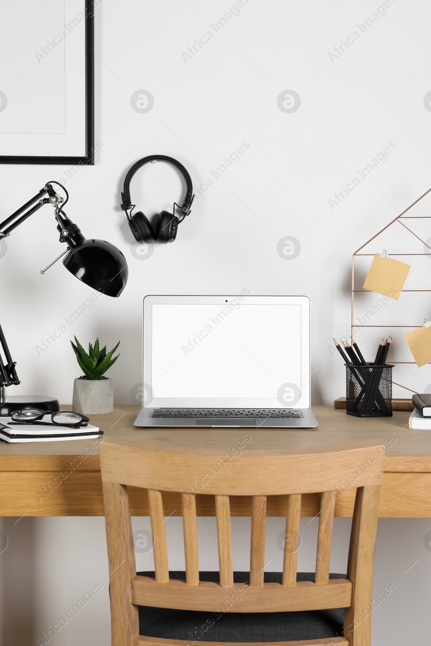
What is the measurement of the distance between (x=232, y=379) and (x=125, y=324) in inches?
15.6

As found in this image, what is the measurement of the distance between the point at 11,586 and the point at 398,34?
6.33 ft

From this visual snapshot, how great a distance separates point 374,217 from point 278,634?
3.56 feet

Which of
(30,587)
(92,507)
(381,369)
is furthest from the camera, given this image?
(30,587)

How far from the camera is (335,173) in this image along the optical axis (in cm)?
145

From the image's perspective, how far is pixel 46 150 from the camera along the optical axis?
145 cm

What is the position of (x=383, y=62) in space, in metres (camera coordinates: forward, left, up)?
(1.44, -0.48, 0.74)

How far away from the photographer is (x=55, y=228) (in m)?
1.48

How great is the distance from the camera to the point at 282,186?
1.45 metres

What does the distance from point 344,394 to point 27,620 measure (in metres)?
1.13

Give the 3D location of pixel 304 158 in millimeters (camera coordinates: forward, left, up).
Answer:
(1451, -253, 470)

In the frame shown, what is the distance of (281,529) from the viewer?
1484 millimetres

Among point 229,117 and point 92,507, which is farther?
point 229,117

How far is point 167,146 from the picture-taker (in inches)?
57.3

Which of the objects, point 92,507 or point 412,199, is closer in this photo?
point 92,507

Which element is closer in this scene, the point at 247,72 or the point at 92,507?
the point at 92,507

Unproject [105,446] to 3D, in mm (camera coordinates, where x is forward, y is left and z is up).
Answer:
(680, 148, -165)

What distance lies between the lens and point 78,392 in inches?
50.2

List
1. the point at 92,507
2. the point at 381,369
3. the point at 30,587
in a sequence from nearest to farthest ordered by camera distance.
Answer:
the point at 92,507 < the point at 381,369 < the point at 30,587

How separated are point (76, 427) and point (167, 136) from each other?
863mm

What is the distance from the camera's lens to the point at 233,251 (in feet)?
4.80

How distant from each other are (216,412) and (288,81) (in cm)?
95

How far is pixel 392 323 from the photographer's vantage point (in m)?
1.46
